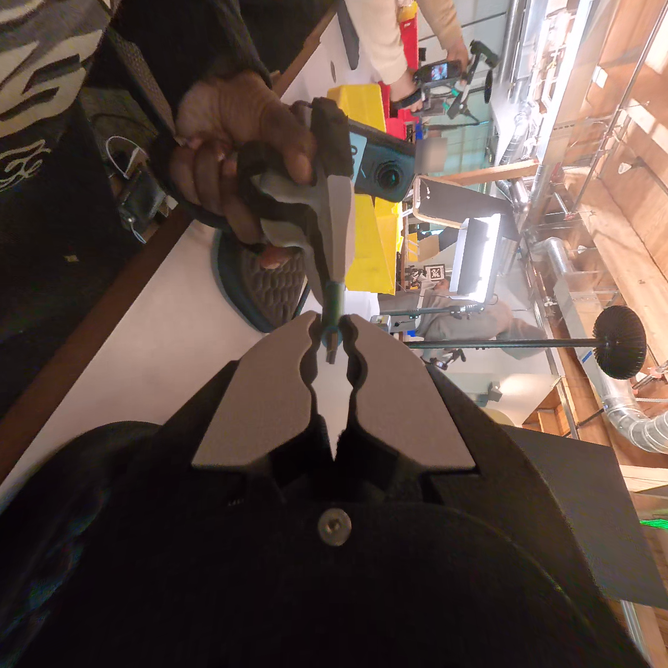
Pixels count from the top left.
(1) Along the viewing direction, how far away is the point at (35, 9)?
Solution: 0.086 m.
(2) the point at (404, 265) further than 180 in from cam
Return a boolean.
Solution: False
